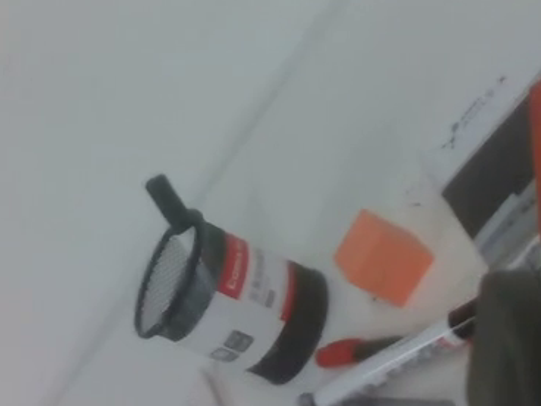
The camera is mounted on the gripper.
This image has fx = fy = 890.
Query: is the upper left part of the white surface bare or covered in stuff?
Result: it's bare, with nothing sitting on it there.
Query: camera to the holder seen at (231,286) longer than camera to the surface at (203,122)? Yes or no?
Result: no
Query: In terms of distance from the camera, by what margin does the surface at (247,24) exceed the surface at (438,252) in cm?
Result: 32.1cm
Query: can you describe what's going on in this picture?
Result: it's a slightly blurry, tilted view of a white surface with a black mesh-like container, an orange block and some marker-like items near the bottom. a dark, out-of-focus shape pokes in at the lower right, and there are partly cut-off things along the right edge.
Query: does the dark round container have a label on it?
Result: yes, there's a red and white label wrapped around it.
